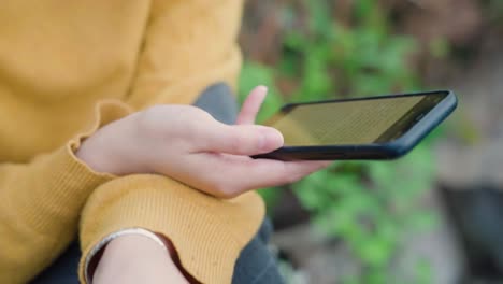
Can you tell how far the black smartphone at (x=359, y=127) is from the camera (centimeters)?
Roughly 69.3 centimeters.
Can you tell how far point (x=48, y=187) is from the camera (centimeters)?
Roughly 72.1 centimeters.
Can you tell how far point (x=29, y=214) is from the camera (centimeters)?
Roughly 72.8 centimeters.
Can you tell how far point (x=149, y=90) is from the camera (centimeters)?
Roughly 86.1 centimeters.
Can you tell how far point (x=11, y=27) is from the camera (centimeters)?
Roughly 81.0 centimeters.
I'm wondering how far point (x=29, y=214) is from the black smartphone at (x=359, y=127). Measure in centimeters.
Roughly 22.7 centimeters.
